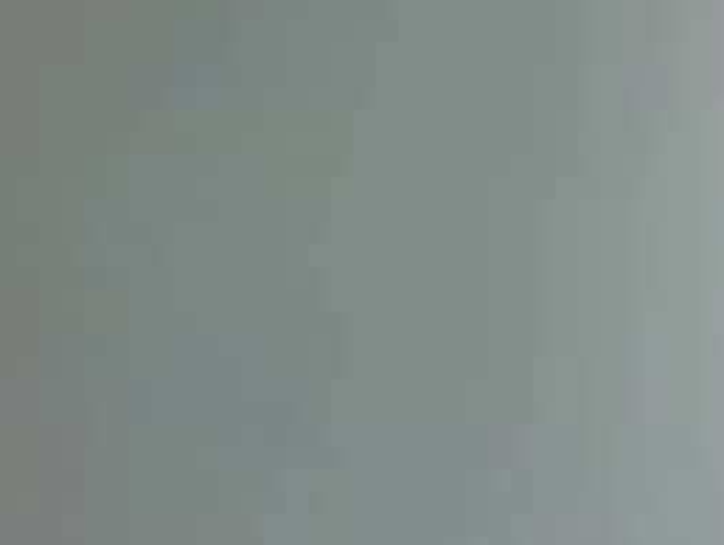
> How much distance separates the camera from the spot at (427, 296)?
around 378 millimetres
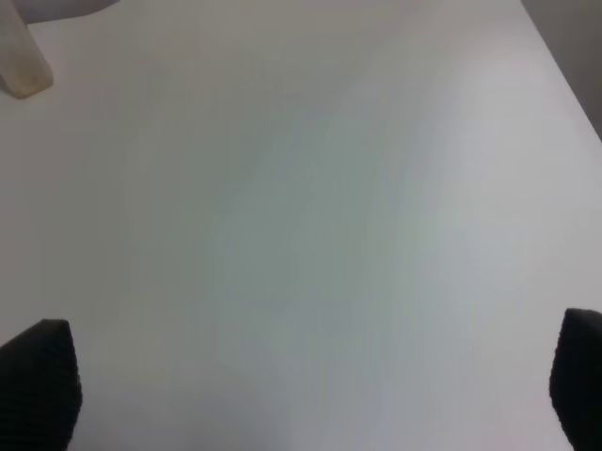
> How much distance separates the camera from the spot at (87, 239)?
around 402 millimetres
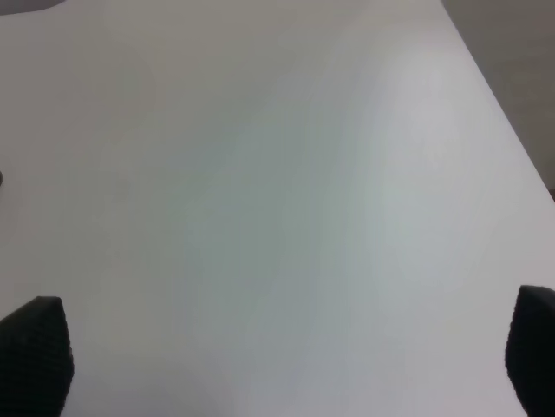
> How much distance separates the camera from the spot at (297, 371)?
around 311 millimetres
